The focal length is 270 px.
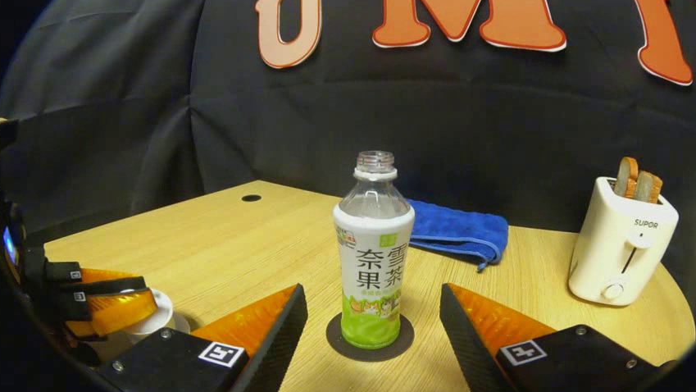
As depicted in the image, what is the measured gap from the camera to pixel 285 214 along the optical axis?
21.78 inches

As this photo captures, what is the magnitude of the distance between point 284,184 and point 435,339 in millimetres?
606

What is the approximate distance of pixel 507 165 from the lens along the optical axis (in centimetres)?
38.5

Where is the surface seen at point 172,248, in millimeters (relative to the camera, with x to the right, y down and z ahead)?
(-330, 118, 404)

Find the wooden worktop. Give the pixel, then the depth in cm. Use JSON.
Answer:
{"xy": [253, 245], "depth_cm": 42.9}

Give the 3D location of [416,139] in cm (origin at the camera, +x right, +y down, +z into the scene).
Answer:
(12.7, -11.7, 46.5)

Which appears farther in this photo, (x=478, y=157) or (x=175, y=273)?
(x=478, y=157)

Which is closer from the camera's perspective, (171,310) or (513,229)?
(171,310)

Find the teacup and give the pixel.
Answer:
(160,322)

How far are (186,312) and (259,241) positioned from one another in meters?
0.208

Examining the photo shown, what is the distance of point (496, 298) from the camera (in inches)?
10.54

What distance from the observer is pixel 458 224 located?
392 millimetres

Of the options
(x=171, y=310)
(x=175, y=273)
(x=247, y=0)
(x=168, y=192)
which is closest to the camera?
(x=171, y=310)

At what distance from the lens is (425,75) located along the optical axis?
39.3 centimetres

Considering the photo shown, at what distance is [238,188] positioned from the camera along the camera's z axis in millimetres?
735

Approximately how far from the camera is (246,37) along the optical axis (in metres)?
0.587

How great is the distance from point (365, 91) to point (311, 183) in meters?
0.297

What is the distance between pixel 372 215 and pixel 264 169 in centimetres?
65.8

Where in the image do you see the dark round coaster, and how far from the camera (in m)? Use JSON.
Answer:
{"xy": [336, 344], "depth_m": 0.224}

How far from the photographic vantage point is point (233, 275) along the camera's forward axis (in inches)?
13.59
